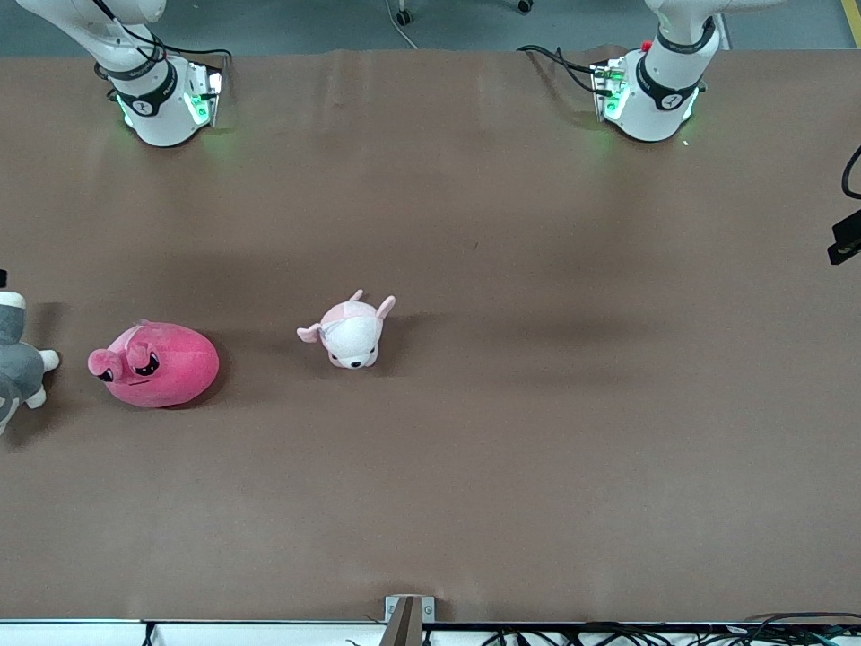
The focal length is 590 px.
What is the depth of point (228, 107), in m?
1.33
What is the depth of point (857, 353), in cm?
110.4
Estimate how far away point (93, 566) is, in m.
0.99
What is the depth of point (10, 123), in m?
1.32
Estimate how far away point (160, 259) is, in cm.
119.7
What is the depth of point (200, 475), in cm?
104.4
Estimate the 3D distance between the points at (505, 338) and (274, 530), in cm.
53.8
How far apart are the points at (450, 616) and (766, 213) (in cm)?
100.0
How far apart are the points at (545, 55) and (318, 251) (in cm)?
70.6
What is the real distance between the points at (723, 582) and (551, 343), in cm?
48.1
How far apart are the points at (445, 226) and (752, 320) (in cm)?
61.9
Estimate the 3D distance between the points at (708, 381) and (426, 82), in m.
0.86
